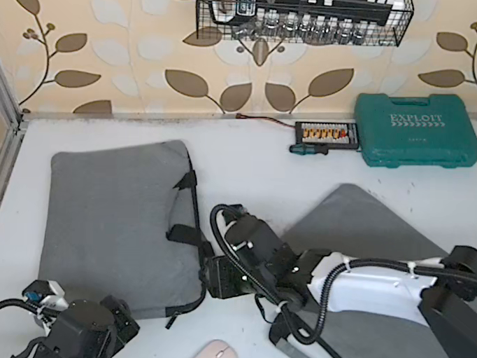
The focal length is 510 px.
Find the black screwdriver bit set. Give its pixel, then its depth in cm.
(311, 137), 117.3 cm
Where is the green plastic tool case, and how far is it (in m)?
(438, 131), 1.143 m
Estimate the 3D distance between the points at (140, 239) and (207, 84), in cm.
42.2
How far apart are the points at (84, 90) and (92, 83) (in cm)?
3.2
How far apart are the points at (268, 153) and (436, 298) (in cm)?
69.2
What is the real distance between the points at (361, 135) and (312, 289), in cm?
58.6
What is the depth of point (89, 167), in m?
1.111
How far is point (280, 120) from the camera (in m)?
1.223
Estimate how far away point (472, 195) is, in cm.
109.7
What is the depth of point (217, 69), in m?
1.166
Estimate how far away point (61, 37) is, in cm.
110.1
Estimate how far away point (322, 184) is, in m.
1.095
